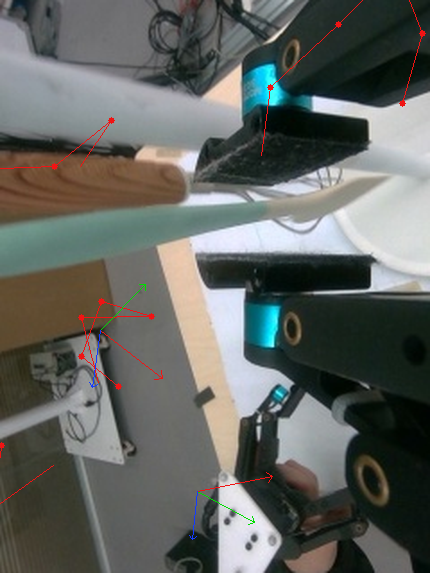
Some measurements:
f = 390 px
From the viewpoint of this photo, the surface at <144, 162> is 0.16 m away.
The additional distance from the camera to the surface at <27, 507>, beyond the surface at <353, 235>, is 1.86 m.
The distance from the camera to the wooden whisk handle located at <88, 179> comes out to 0.14 m.
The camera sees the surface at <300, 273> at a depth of 0.09 m.
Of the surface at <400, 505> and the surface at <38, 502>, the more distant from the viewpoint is the surface at <38, 502>.
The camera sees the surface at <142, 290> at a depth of 1.77 m.
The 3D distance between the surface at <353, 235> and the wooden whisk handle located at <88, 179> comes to 0.34 m.
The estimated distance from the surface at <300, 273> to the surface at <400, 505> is 0.05 m.
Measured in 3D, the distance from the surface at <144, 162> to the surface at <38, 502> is 2.70 m.
